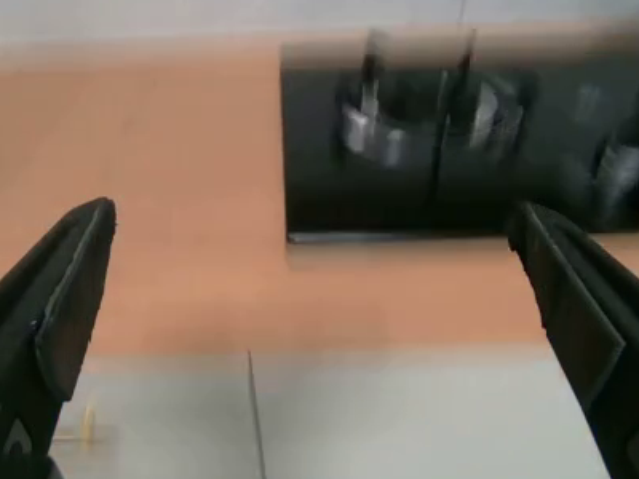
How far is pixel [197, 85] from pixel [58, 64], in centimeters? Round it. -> Somewhere around 23 cm.
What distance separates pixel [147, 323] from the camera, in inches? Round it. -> Roughly 16 in from the viewpoint.
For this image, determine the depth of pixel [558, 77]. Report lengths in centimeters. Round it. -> 69 cm or so.
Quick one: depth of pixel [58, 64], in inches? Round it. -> I'd say 28 in.
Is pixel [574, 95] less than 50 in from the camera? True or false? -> True
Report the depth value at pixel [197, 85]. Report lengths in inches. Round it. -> Estimated at 27 in.
